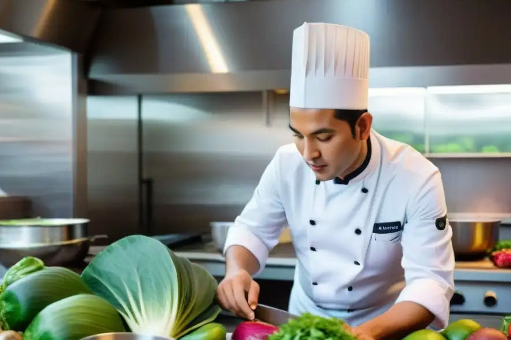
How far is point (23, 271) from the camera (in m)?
1.596
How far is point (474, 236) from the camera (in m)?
3.277
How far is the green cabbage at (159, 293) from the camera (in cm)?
156.3
